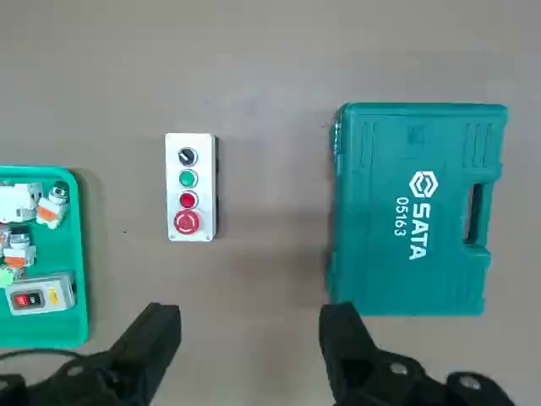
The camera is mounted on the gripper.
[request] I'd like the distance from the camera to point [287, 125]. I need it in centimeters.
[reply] Approximately 55.5cm.
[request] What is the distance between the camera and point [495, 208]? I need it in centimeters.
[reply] Roughly 58.1cm from the viewpoint.
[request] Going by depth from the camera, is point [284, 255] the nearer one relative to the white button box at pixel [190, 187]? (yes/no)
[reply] no
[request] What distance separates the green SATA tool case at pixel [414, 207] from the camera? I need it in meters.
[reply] That's 0.506m.
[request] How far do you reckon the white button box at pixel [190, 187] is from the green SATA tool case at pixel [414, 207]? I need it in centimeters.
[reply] Straight line: 34.8cm.
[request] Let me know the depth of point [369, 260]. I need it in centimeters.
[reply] That's 52.2cm.
